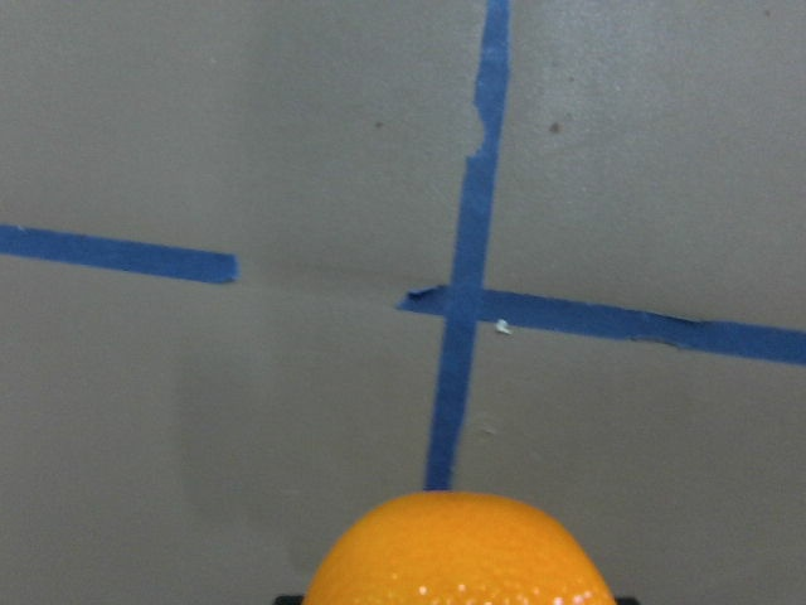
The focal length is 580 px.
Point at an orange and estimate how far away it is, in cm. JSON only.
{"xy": [430, 547], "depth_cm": 14.0}
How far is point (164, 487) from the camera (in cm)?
18.2
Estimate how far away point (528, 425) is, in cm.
17.3
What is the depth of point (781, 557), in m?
0.164
